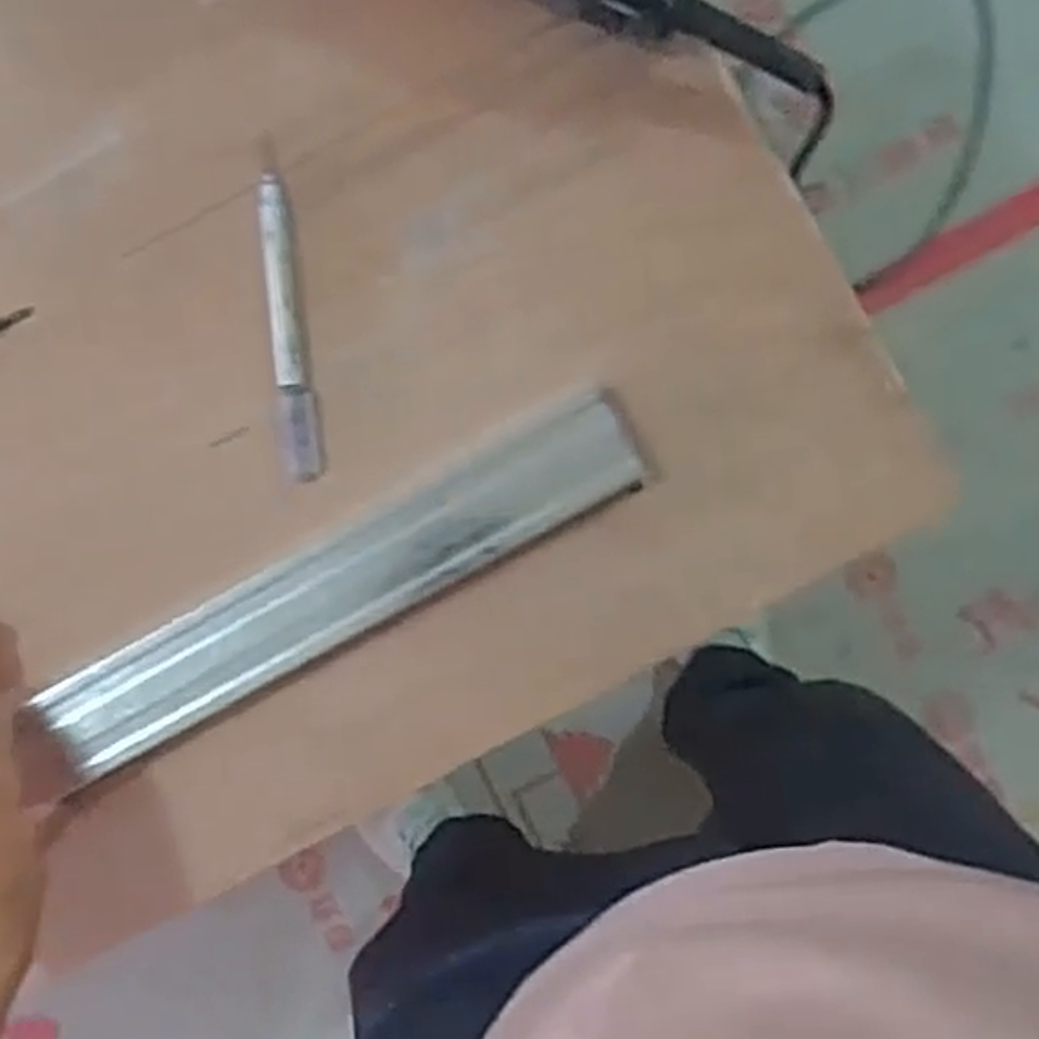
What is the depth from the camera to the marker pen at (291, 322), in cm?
59.2
